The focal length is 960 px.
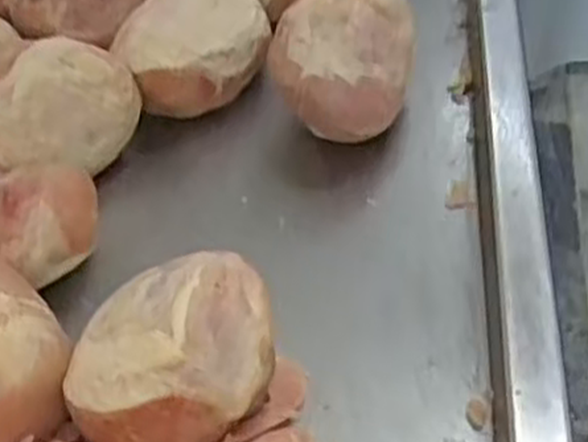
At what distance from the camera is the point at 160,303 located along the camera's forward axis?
23.07 inches

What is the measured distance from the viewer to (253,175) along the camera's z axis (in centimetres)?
81.2

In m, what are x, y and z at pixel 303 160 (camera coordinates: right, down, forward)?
(0.008, -0.051, 0.821)

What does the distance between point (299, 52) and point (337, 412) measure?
31.6 cm

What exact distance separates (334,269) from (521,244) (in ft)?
0.476

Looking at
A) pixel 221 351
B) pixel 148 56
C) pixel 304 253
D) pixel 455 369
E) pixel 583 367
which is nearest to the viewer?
pixel 221 351

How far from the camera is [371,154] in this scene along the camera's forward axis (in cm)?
80.3

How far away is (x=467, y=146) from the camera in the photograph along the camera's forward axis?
805 millimetres

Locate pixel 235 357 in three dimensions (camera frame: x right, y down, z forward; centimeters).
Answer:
(-3.6, 8.4, 58.4)

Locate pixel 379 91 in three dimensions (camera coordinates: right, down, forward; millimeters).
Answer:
(70, -105, 796)

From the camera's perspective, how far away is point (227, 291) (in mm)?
595

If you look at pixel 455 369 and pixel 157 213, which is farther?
pixel 157 213

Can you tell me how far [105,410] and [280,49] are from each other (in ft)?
1.286

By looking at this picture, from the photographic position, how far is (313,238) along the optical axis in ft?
2.541

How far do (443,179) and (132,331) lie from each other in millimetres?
301

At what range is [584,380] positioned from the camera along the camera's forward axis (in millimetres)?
1591

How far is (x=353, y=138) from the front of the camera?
806 millimetres

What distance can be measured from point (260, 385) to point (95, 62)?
358 mm

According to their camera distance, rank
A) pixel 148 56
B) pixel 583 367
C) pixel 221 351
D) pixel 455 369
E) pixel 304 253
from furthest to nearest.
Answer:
pixel 583 367
pixel 148 56
pixel 304 253
pixel 455 369
pixel 221 351

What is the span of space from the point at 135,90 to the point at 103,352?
0.322 metres

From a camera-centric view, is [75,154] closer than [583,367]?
Yes

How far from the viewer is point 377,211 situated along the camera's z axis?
766 mm

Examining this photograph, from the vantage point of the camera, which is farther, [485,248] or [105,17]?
[105,17]
